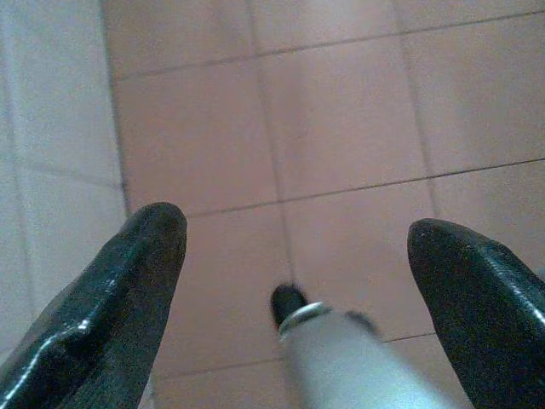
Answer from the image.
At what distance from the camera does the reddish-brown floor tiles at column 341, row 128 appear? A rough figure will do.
27 inches
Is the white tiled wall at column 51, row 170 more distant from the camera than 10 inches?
yes
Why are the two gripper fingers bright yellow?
They aren't yellow; they're black.
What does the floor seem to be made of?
Ceramic or clay tiles
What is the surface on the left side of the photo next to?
The pale tiled surface on the left is next to the tiled floor.
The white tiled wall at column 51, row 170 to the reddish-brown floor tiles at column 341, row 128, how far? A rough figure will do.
19 inches
